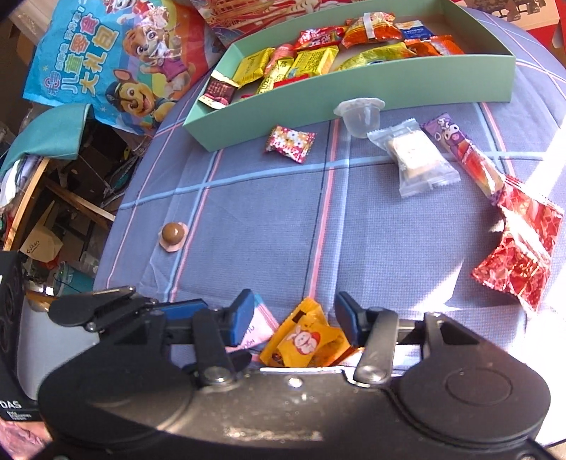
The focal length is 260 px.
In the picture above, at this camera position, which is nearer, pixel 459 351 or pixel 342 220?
pixel 459 351

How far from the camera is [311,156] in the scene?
0.251 metres

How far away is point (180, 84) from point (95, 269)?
1409mm

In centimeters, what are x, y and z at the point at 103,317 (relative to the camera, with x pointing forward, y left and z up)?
(15.2, 14.1, -6.3)

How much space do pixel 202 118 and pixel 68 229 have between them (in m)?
1.927

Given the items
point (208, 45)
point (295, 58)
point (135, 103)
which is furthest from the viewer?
point (135, 103)

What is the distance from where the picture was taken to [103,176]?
1006mm

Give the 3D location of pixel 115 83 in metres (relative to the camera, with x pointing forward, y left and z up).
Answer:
(0.429, 0.411, 0.345)

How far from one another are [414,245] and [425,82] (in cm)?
15.5

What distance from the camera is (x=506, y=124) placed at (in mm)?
173

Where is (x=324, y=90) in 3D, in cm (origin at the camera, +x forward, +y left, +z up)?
(22.6, -3.1, 13.8)

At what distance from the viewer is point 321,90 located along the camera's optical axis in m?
0.227

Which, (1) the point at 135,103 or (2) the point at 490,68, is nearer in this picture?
(2) the point at 490,68

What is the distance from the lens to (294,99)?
0.790 feet

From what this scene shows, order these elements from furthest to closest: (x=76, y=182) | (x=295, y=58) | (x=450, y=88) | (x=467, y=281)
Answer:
1. (x=76, y=182)
2. (x=295, y=58)
3. (x=450, y=88)
4. (x=467, y=281)

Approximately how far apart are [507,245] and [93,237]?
2068 millimetres

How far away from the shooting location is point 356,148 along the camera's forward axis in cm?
23.2

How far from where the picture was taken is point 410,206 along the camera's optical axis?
18.8 centimetres

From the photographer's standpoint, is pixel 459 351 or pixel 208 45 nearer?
pixel 459 351

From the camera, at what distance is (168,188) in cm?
33.9

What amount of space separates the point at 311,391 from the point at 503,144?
247 millimetres

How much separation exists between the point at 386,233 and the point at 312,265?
0.204ft

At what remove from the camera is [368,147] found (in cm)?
22.7
